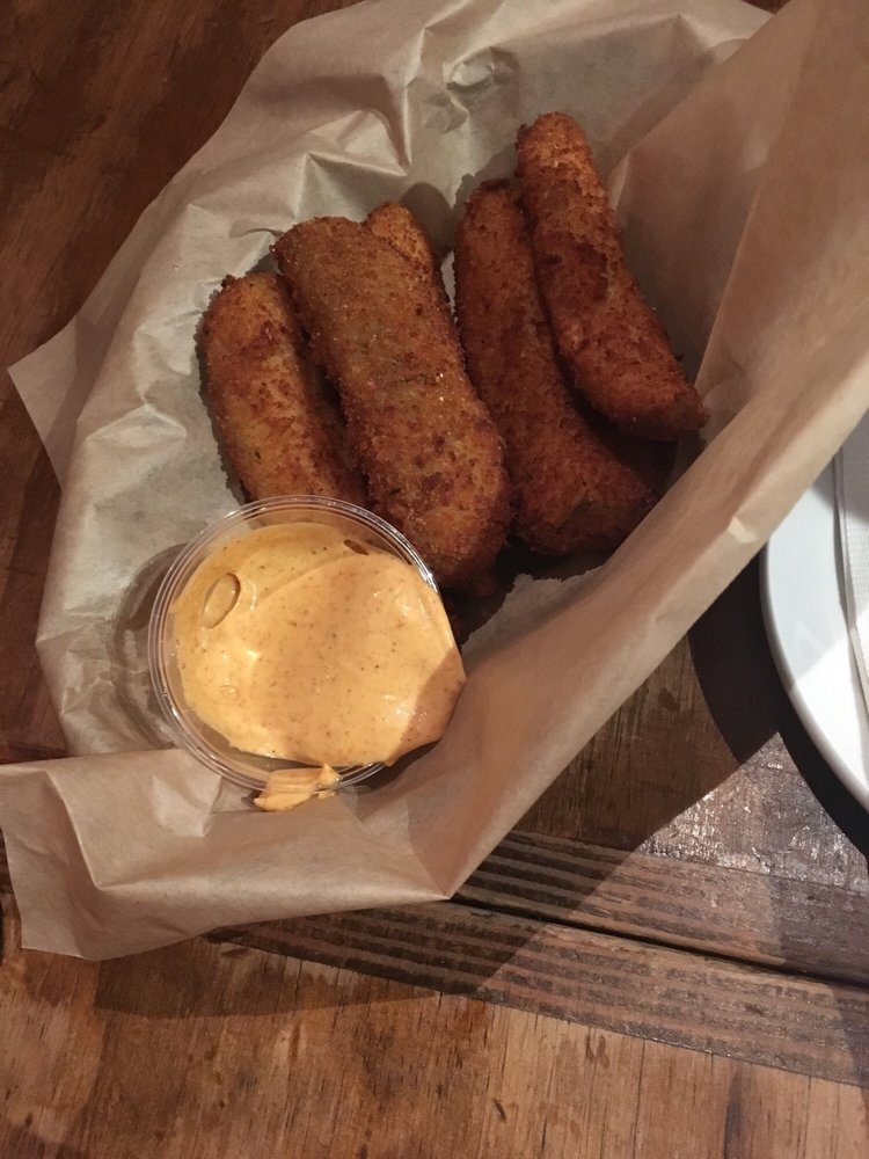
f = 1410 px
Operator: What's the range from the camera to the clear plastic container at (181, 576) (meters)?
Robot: About 0.314 meters
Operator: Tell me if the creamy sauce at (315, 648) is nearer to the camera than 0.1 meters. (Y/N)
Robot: N
